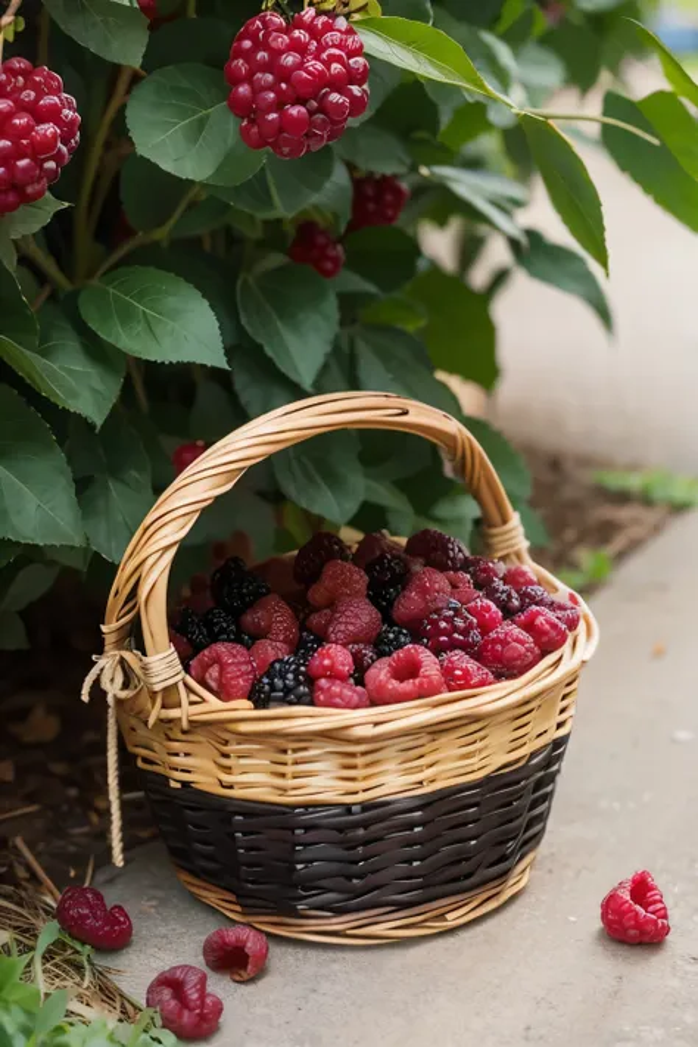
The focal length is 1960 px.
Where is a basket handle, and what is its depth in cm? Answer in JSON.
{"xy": [254, 449], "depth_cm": 64.1}
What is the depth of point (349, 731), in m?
0.627
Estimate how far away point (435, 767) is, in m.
0.646
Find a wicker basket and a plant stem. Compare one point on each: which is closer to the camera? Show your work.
Wicker basket: at (337, 769), depth ~ 64.0 cm
Plant stem: at (93, 171), depth ~ 71.1 cm
Depths: 64.0 < 71.1
Closer: wicker basket
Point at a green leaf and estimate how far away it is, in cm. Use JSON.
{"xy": [567, 186], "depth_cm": 69.4}
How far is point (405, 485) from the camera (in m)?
0.825
